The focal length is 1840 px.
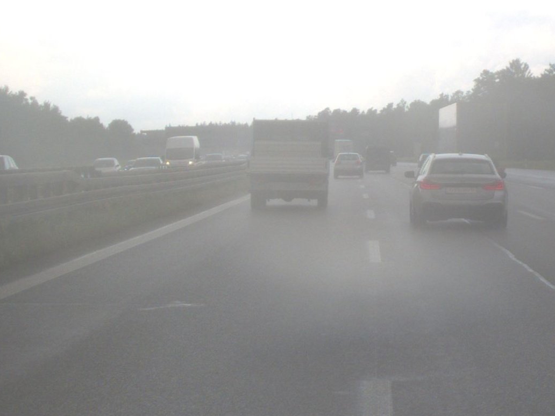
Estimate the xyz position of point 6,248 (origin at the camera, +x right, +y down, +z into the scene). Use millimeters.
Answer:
(-3460, 510, 23784)

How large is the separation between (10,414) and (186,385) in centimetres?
176

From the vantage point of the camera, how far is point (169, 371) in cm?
1306

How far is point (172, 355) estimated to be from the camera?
46.9 ft

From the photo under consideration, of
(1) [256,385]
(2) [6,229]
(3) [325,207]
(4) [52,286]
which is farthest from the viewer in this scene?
(3) [325,207]

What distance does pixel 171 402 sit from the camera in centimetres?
1143

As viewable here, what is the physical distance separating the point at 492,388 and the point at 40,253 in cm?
1400

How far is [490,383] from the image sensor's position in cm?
1221

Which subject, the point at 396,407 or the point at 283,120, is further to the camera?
the point at 283,120

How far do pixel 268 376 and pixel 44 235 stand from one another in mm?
14468

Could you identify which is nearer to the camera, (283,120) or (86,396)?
(86,396)

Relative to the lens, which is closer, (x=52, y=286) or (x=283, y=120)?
(x=52, y=286)

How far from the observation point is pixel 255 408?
11.2 meters

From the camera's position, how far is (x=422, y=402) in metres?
11.6

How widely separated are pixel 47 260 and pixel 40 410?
47.7 ft

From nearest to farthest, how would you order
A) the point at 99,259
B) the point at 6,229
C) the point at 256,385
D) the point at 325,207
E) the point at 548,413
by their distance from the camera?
the point at 548,413, the point at 256,385, the point at 6,229, the point at 99,259, the point at 325,207

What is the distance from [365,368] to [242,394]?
5.32ft

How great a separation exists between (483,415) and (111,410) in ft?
7.37

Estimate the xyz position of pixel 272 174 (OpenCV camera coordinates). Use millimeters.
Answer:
(-119, -816, 45312)

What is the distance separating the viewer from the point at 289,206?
149ft

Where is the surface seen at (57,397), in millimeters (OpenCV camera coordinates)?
(-1379, 1185, 11699)

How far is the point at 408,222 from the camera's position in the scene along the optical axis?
111ft

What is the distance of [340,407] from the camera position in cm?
1127
